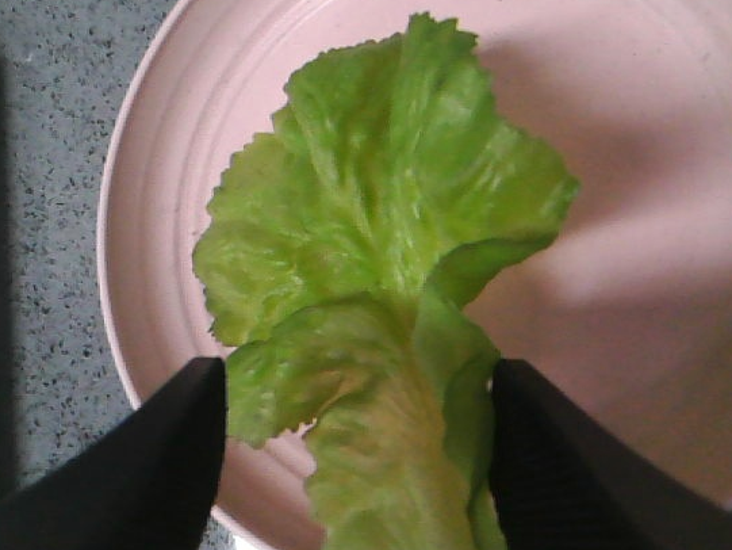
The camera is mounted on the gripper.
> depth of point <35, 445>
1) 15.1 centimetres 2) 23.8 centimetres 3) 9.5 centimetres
2
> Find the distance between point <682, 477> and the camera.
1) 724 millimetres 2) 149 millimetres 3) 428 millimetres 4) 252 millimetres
2
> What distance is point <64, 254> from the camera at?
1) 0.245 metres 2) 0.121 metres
1
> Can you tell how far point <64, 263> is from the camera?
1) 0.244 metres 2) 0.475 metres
1
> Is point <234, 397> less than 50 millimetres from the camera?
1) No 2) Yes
1
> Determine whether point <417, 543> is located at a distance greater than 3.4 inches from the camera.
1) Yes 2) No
1
